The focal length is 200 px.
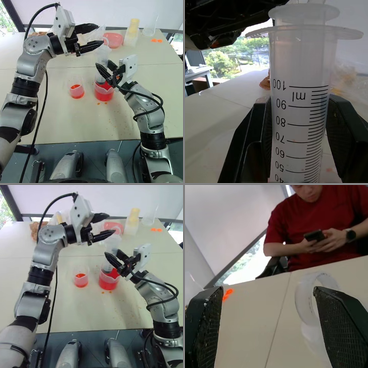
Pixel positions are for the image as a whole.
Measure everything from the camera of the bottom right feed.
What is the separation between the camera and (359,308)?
0.078 m

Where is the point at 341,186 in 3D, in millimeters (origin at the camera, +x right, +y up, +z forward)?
(319, 448, 1044)

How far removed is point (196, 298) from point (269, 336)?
0.386 meters

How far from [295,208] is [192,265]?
620 mm

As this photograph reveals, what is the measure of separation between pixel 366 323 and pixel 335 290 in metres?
0.025

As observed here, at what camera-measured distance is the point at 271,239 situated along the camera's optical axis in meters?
1.138

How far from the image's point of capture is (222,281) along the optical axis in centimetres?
109.4

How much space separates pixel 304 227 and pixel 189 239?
0.588 metres

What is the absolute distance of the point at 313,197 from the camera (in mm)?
1047

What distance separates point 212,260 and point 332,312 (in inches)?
40.29

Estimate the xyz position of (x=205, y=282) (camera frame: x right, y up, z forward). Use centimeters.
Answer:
(-35.3, -2.9, 95.9)

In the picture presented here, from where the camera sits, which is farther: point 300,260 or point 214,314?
point 300,260

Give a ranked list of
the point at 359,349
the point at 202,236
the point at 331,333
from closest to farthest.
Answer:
the point at 359,349
the point at 331,333
the point at 202,236

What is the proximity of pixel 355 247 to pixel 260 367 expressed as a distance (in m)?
0.837

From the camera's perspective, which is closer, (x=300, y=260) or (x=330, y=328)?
(x=330, y=328)

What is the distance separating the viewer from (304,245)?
3.238ft

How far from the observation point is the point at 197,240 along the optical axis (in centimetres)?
97.3

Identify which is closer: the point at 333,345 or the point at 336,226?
the point at 333,345

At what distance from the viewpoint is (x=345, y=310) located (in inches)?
3.01

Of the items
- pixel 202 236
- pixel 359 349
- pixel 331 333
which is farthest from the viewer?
pixel 202 236

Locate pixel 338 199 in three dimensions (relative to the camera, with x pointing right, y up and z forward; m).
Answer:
(0.306, 0.387, 1.043)

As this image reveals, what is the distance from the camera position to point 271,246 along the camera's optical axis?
1125mm

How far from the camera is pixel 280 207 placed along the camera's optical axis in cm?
113.8
